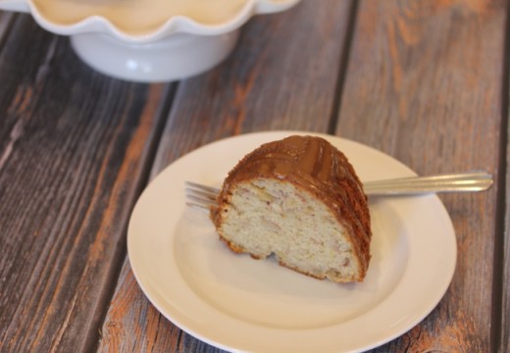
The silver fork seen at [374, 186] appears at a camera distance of 64.2 cm.
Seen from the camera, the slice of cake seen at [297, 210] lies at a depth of 59.1 cm.
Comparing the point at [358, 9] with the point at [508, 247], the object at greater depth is the point at [358, 9].
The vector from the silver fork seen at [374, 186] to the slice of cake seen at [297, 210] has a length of 7.1 cm.
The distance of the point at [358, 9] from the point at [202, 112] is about 16.9 cm.
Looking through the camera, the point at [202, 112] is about 74.7 cm away.
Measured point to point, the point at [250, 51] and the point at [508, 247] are 25.6 cm apart.
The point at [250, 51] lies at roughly 80.0 cm from the camera.
